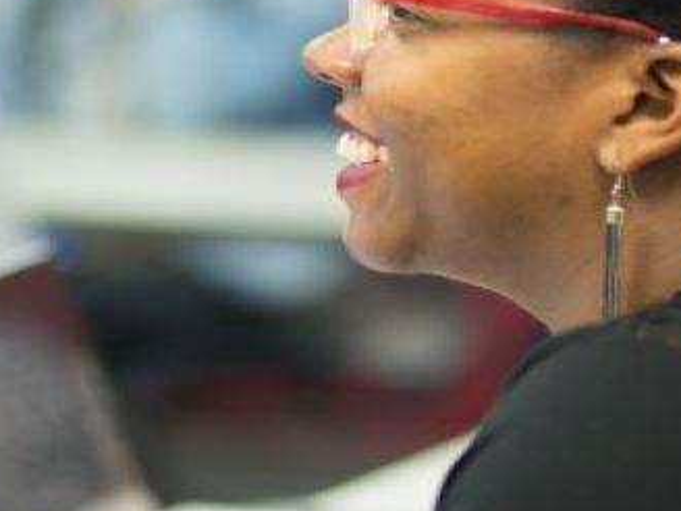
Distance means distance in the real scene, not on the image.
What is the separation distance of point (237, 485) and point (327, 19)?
4.78 ft

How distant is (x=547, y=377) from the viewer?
4.13ft

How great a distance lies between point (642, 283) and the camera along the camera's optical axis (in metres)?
1.40

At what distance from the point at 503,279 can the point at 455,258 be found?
0.08 feet

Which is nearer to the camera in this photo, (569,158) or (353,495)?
(569,158)

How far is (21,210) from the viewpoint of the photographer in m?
3.78

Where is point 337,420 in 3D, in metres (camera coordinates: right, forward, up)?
(-0.01, 5.76, -0.33)

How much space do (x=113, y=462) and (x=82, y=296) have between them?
209 cm

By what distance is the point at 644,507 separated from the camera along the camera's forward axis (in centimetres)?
120

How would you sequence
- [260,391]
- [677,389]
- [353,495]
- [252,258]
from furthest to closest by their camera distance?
[260,391] → [252,258] → [353,495] → [677,389]

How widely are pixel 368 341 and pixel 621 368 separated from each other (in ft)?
9.92

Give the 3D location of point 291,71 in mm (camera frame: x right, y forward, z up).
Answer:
(-74, 4409, 280)

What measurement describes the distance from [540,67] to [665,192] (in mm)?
85

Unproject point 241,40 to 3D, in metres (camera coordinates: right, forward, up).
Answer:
(-0.15, 4.45, 0.33)

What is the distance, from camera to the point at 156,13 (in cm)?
448

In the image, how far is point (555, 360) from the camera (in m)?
1.27

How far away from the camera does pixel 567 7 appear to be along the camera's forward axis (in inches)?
54.0

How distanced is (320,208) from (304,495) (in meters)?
1.91

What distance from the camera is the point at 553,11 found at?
4.48 ft

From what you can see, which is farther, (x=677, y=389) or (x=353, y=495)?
(x=353, y=495)

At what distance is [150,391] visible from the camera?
4.13 m

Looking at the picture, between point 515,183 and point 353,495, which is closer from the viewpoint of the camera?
point 515,183

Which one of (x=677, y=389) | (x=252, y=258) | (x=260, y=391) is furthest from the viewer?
(x=260, y=391)
